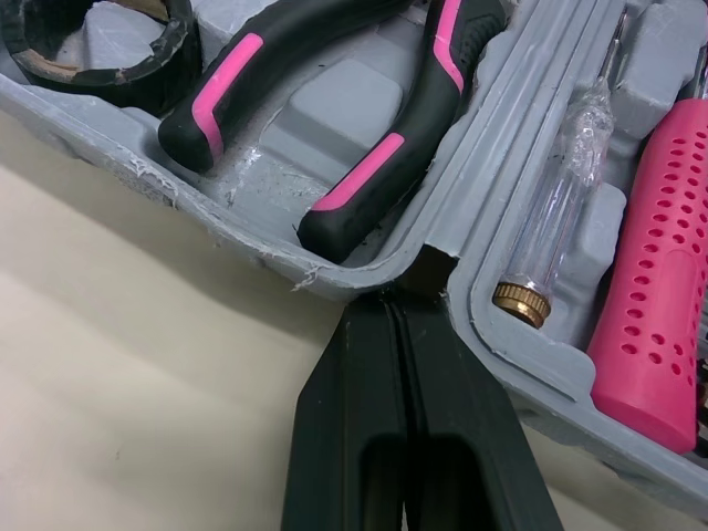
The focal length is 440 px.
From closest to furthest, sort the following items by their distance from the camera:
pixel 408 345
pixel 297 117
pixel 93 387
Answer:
pixel 408 345 < pixel 93 387 < pixel 297 117

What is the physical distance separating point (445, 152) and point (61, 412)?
0.10 metres

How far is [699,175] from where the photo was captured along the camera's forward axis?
0.364 ft

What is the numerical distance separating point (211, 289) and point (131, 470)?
0.131 feet

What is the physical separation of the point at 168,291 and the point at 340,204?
4.4 centimetres

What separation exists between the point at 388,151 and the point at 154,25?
0.07 metres

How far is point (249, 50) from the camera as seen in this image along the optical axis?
0.10m

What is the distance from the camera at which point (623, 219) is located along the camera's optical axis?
0.11m

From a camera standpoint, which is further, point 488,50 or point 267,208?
point 488,50

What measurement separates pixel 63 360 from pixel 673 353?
5.06 inches

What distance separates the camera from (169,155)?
9.5 centimetres

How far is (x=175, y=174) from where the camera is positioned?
3.83 inches

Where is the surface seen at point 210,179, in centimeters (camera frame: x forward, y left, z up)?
(10.0, 3.2, 1.9)

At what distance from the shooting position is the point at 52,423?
0.09m

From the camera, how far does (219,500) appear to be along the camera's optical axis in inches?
3.38

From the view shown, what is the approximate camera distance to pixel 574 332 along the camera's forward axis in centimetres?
10.1

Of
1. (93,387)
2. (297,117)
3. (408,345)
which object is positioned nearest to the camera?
(408,345)

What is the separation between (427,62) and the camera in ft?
0.37

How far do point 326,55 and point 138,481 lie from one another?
111mm

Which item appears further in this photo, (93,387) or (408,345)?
(93,387)

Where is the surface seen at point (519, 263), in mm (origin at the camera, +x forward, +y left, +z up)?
(96, -38, 0)

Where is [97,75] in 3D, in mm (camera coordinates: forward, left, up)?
(99, 57, 43)

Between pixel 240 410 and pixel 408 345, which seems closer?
pixel 408 345
